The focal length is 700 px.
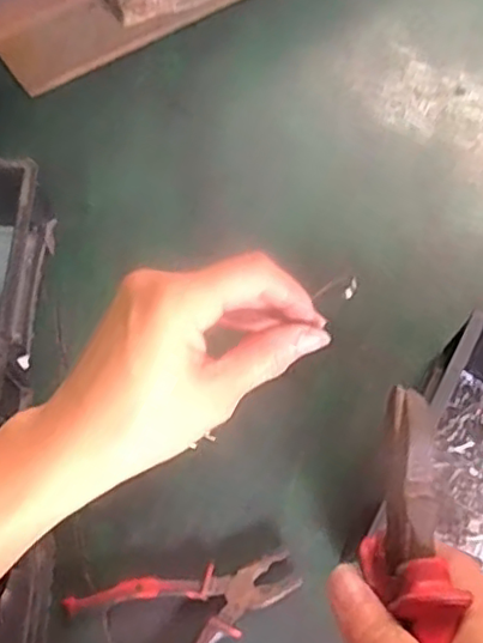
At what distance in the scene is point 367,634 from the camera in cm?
25.4

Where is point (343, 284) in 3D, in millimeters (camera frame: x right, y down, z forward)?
(108, -41, 754)

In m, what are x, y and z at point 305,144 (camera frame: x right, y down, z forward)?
(0.074, -0.210, 0.815)

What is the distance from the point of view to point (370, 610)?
261 mm

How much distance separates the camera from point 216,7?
2.898ft

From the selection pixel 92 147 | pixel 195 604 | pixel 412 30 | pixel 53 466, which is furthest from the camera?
pixel 412 30

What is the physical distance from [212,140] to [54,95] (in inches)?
7.89

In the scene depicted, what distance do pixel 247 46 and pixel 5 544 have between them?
0.738 m

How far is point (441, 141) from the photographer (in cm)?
82.0

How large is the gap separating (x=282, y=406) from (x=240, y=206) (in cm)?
24.0

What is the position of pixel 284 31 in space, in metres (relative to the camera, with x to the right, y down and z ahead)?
(0.055, -0.375, 0.878)

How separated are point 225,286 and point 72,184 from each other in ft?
1.771

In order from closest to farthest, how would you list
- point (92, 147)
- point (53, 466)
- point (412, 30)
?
1. point (53, 466)
2. point (92, 147)
3. point (412, 30)

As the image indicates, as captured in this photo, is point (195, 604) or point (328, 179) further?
point (328, 179)

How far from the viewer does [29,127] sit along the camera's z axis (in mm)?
807

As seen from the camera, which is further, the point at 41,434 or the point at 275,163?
the point at 275,163

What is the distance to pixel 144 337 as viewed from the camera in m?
0.273

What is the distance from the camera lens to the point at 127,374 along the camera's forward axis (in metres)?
0.274

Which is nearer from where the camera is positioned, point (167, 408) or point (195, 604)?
point (167, 408)

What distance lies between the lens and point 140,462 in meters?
0.286

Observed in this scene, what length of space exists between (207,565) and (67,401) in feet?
1.296

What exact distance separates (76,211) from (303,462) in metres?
0.357

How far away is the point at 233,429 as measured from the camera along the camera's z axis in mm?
676
